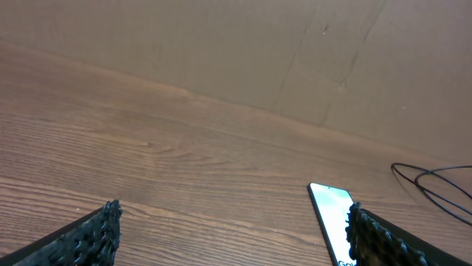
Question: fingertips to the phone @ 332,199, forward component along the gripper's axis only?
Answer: Close to 9.0 in.

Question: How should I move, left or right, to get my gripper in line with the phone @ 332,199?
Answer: Hmm, right.

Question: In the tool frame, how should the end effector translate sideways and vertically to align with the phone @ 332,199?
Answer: It's 6.1 in right and 7.6 in down in the gripper's frame.

